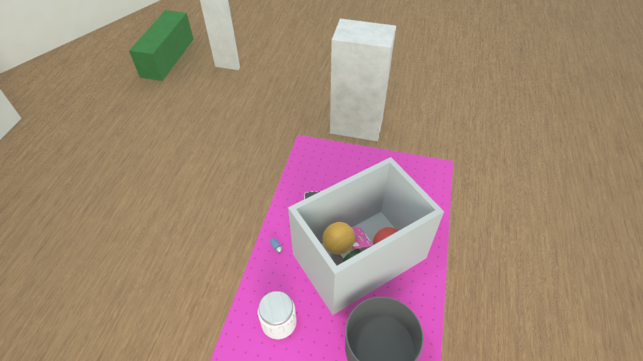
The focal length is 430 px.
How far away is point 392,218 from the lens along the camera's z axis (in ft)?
3.977

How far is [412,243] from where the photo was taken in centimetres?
103.0

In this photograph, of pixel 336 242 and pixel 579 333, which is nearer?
pixel 336 242

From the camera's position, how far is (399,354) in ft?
3.292

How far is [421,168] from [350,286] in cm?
53.0

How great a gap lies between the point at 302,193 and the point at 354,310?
0.434 meters

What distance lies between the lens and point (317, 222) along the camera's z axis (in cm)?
109.8

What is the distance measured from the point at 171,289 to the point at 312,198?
132.0cm

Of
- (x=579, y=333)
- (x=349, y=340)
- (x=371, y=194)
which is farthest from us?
(x=579, y=333)

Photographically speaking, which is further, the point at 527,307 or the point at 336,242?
the point at 527,307

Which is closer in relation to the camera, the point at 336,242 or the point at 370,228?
the point at 336,242

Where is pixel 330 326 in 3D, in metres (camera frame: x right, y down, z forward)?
(0.022, 0.355, 1.049)

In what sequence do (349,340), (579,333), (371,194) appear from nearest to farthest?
1. (349,340)
2. (371,194)
3. (579,333)

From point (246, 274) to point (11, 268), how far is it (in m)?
1.650

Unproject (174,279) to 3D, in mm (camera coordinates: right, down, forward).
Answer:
(-705, 477, 2072)

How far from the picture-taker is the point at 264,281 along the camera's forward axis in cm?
112.3

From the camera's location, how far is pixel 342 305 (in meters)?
1.057

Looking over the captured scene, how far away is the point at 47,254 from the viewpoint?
2.159 metres

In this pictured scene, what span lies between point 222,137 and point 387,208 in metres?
1.708

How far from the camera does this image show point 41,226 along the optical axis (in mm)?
2264

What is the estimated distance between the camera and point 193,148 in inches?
103.02

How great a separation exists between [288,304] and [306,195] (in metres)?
0.387

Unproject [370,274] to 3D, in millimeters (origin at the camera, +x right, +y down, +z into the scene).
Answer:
(116, 222, 1016)
